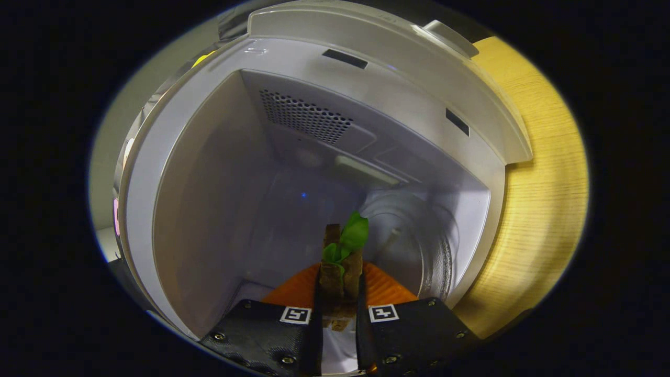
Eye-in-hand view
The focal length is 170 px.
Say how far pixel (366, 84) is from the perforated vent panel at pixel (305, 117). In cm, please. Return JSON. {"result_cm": 4.6}
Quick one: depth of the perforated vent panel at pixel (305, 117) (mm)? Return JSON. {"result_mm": 95}
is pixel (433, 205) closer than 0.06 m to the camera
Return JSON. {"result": false}
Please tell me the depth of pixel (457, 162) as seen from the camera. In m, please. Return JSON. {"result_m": 0.081}
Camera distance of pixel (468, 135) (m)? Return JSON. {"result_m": 0.080}
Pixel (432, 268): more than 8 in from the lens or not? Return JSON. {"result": false}
